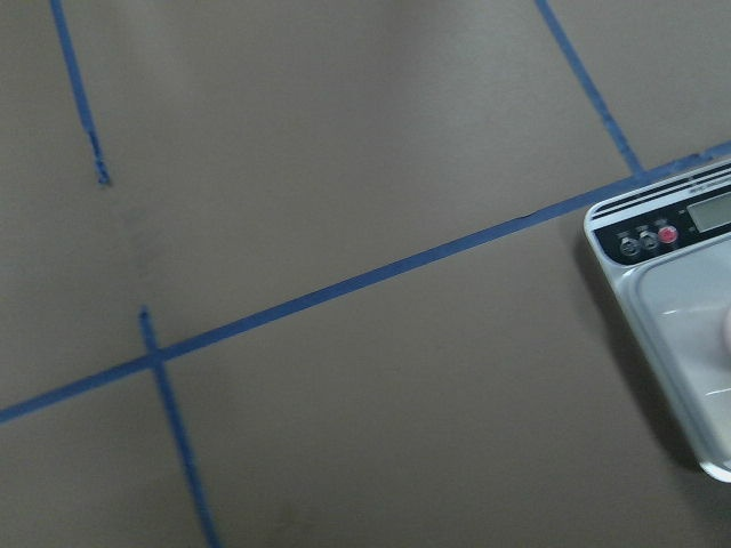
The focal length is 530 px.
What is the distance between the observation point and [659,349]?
35.1cm

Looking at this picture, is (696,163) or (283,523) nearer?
(283,523)

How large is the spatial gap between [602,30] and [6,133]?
1.675 ft

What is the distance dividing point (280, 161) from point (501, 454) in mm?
281

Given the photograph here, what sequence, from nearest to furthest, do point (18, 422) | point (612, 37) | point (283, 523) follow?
point (283, 523)
point (18, 422)
point (612, 37)

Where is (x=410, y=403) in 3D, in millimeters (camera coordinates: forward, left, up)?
(385, -32, -92)

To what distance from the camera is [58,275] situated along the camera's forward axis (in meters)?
0.42

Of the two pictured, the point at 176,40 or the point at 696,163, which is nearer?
the point at 696,163

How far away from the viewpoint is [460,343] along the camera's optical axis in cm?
39.3

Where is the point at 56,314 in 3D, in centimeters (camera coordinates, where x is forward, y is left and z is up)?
(41.3, 24.1, -2.9)

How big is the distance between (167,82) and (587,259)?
37.3 cm

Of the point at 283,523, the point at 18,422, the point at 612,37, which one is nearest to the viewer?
the point at 283,523

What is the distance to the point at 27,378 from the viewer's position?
15.86 inches

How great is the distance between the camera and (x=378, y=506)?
371mm

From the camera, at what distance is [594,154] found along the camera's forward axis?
1.377 feet

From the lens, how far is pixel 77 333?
408 mm

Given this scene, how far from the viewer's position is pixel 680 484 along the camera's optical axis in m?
0.36

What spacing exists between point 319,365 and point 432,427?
93mm

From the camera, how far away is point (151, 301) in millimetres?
411

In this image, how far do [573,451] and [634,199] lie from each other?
0.19m

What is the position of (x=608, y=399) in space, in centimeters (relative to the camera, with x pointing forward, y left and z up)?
(37.8, -17.2, -8.7)

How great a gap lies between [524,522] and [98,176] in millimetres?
419

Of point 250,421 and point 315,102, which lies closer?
point 250,421
